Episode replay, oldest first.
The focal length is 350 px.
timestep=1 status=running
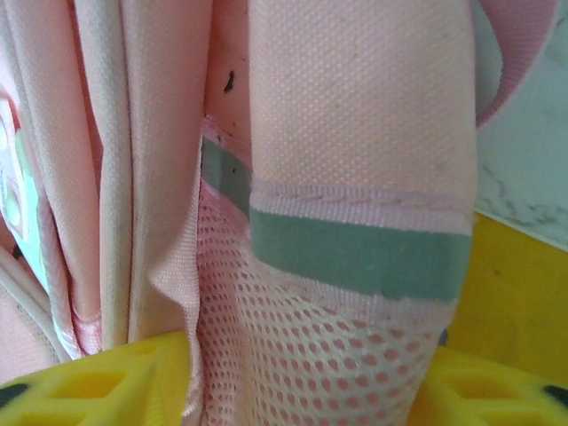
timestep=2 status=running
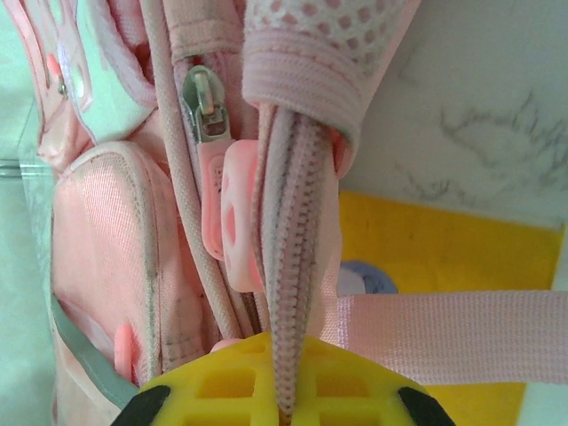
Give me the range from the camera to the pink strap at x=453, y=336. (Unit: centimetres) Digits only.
11.7
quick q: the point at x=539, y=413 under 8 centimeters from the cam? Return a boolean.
False
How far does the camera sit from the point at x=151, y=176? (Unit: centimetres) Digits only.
13.9
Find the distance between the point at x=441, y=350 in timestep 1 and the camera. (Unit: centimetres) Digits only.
7.8
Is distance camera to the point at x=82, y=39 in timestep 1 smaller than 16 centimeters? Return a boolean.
True
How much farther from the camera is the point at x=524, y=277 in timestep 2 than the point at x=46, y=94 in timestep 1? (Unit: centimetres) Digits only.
2.7
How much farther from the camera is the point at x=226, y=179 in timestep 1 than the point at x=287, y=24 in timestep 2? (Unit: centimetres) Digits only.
2.4
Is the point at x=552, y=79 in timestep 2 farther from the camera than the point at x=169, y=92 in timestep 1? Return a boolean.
True
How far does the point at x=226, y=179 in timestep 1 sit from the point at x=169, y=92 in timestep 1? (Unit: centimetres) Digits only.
2.3
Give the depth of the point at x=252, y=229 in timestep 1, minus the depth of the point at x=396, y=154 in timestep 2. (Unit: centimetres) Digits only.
-7.3
